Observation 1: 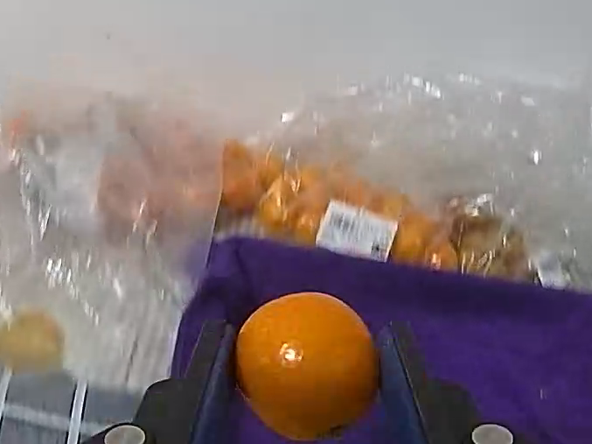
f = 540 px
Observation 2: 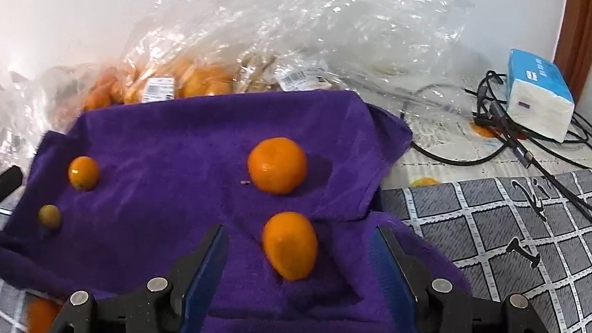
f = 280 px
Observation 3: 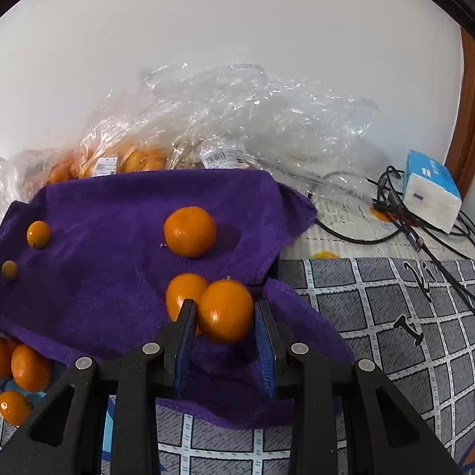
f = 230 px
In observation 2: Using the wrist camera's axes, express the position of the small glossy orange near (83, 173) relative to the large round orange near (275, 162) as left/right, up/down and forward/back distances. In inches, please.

Left by 7.4 inches, down by 0.4 inches and forward by 0.7 inches.

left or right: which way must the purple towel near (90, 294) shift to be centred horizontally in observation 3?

Right.

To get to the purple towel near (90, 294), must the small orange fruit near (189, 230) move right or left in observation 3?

Left.

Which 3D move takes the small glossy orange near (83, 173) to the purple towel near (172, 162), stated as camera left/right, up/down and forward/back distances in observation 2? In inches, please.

Right by 3.4 inches, up by 0.4 inches and forward by 1.3 inches.

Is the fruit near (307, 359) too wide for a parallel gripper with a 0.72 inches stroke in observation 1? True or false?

True.

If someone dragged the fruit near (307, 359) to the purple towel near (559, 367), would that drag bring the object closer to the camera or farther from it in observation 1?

Farther.

